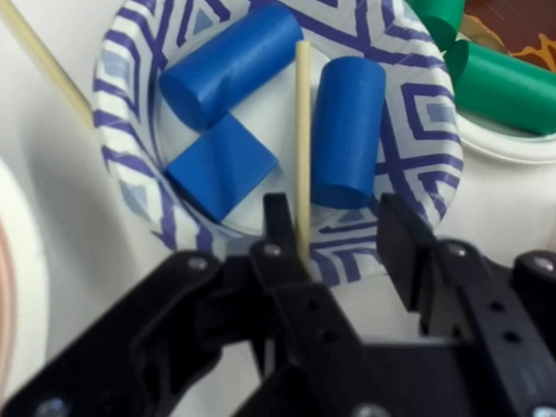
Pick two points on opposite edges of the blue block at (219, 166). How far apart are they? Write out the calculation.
True size ≈ 2.9 cm
Edges: (195, 142), (247, 194)
Apparent size = √((247 - 195)² + (194 - 142)²) = 74 px
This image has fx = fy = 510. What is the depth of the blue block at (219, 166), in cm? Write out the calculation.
Depth = focal length × true size / apparent size = 510 × 2.9 / 74 = 20.0 cm
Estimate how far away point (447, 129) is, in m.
0.208
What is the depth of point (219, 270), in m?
0.118
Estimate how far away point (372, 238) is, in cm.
19.5
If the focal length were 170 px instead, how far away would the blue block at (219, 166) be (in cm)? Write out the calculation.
Depth = focal length × true size / apparent size = 170 × 2.9 / 74 = 6.7 cm
